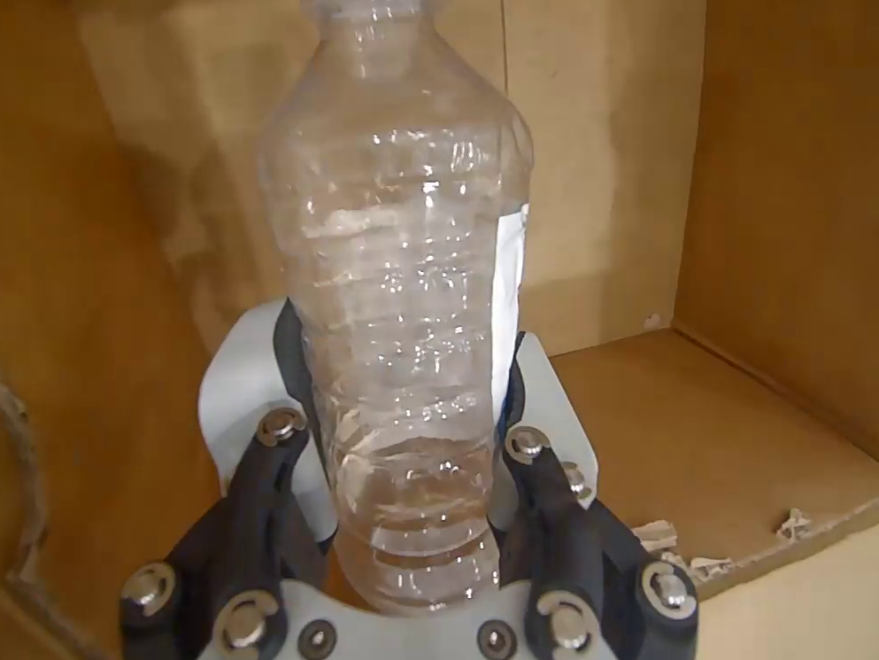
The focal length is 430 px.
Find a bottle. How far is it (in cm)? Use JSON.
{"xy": [394, 163], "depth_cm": 7.9}
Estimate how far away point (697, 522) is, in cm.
16.2
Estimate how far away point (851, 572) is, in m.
0.150
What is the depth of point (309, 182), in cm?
8.2
